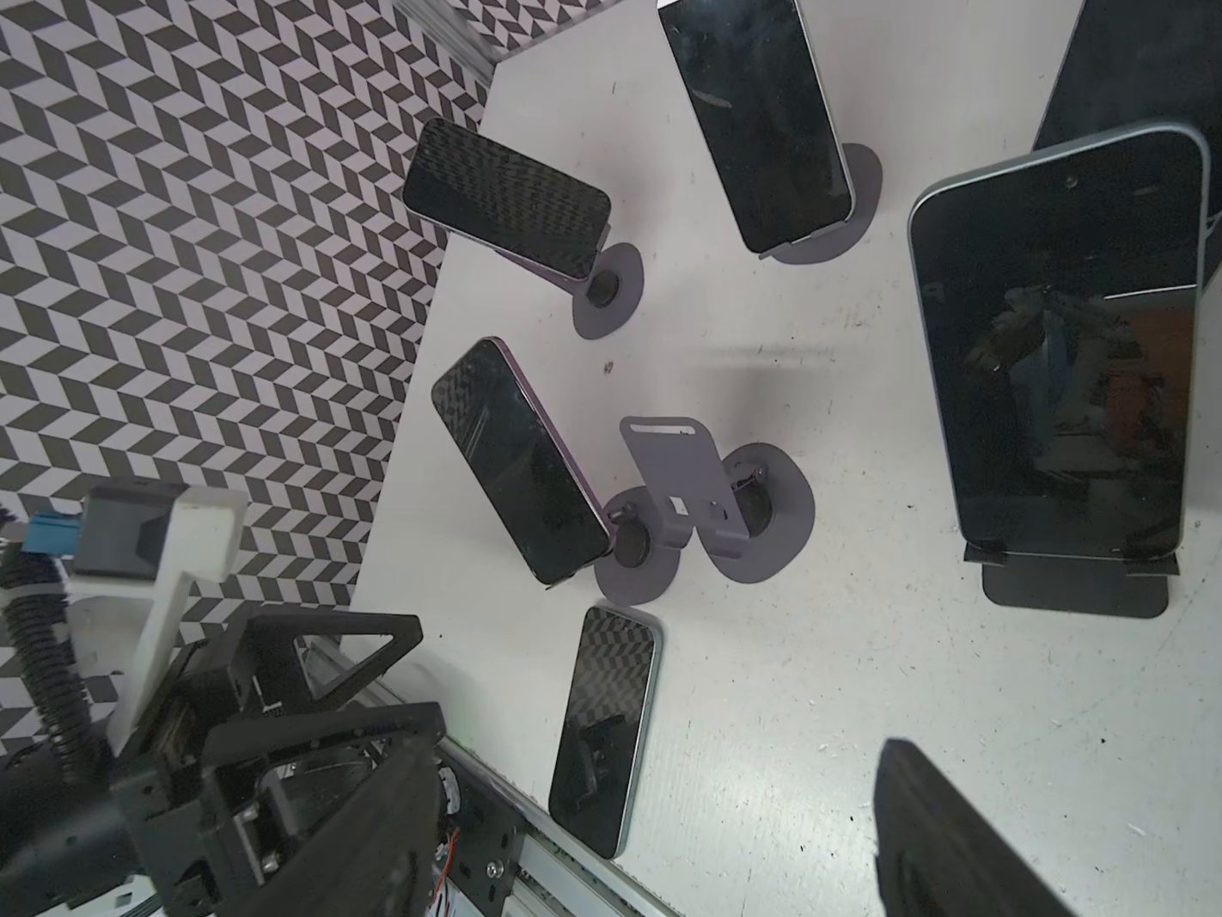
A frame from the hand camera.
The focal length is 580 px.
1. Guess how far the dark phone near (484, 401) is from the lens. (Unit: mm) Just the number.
367
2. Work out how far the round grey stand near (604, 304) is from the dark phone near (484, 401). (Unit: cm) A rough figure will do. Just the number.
17
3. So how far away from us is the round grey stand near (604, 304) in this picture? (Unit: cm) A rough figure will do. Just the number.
50
